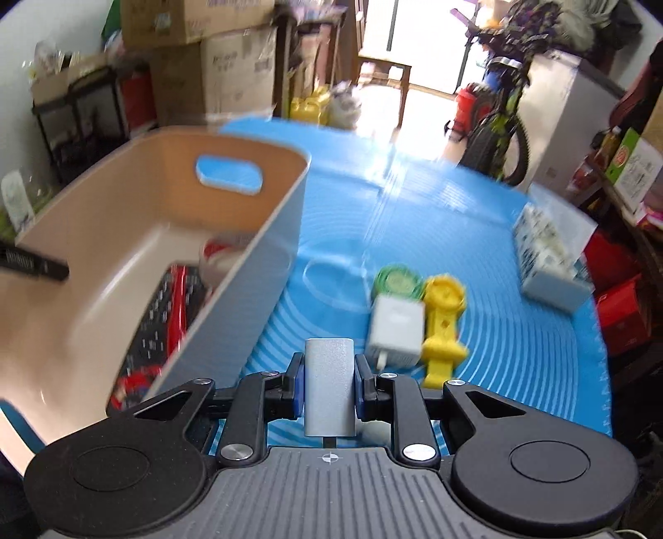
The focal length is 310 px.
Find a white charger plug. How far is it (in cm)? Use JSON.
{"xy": [397, 330], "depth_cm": 24.5}
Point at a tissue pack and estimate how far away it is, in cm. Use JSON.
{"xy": [551, 257], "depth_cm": 28.7}
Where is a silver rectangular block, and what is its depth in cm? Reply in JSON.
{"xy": [330, 386], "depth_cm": 11.7}
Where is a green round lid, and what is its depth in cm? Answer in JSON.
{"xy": [397, 282], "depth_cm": 28.7}
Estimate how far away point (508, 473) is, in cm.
4.5
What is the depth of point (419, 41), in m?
2.08
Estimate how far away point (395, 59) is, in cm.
141.0
